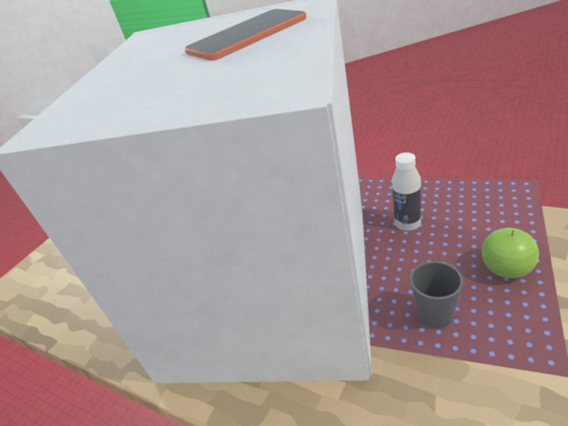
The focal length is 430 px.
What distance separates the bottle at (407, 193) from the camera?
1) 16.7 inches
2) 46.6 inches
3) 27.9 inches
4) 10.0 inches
3
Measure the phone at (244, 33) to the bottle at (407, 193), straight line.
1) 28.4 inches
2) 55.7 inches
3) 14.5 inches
3
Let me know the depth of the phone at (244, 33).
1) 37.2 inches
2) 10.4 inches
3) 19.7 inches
3
